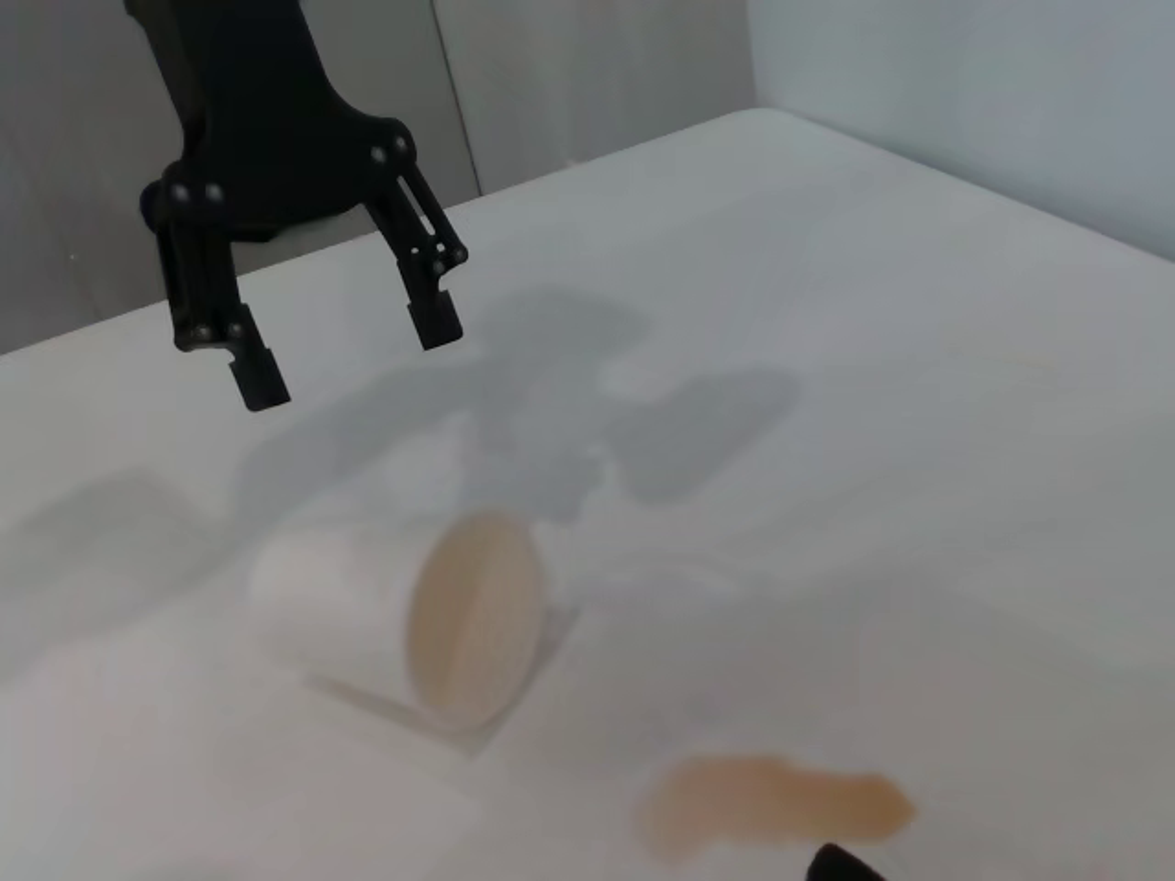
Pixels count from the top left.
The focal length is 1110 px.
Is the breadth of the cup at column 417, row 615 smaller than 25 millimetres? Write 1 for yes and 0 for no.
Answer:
0
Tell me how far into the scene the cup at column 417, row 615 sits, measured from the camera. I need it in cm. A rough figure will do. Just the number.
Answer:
34
